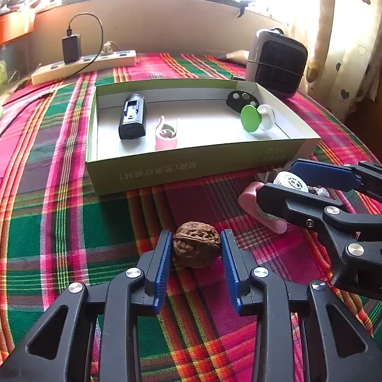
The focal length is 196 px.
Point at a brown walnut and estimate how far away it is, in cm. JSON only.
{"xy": [196, 245], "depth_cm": 10.4}
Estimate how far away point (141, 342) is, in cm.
8.2
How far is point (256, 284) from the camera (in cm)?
7.2
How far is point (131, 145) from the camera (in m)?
0.179
